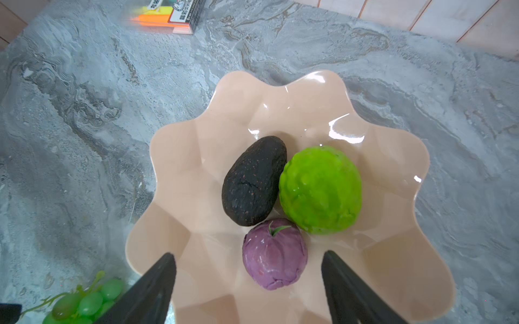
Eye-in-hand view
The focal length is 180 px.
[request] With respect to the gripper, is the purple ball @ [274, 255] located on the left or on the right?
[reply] Right!
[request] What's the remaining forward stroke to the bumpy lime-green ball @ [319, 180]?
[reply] Roughly 5.6 cm.
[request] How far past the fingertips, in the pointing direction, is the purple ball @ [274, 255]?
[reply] Estimated 3.6 cm.
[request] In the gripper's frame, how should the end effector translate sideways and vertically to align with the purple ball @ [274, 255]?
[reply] It's 2.0 cm right and 4.2 cm down in the gripper's frame.
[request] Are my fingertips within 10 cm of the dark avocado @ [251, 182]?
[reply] yep
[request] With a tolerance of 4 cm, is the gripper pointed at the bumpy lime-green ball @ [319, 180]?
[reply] nope
